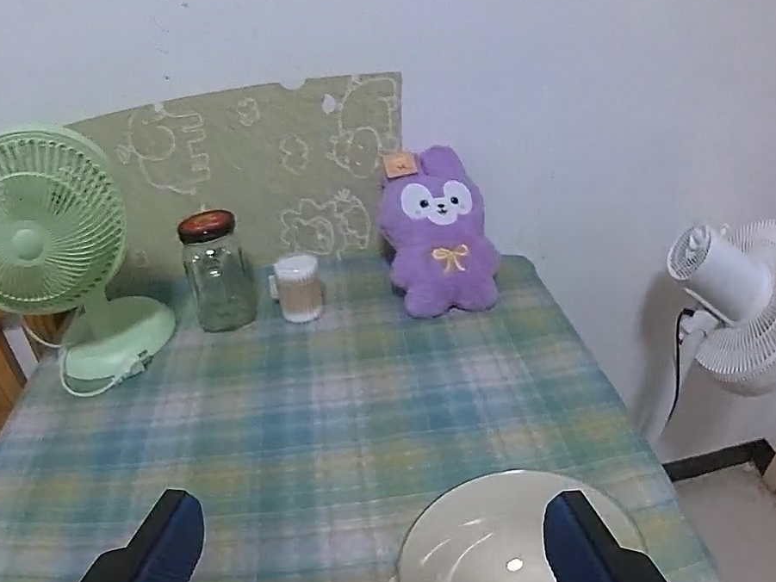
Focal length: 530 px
**Which way, right or left, should you tell someone standing in front of the camera and facing it to turn so the white fan at pixel x=755, y=302 is straight ahead?**
left

**Suppose the purple plush rabbit gets packed so it sits right over the white fan at pixel x=755, y=302. In the photo, does the purple plush rabbit move left or right?**
right

**Looking at a transparency of this image from its reverse side, is the green fan at pixel x=34, y=242 to the right or left?**
right

**If this photo were rotated 180 degrees, would the green fan at pixel x=34, y=242 end up to the right or left of the purple plush rabbit?**
right

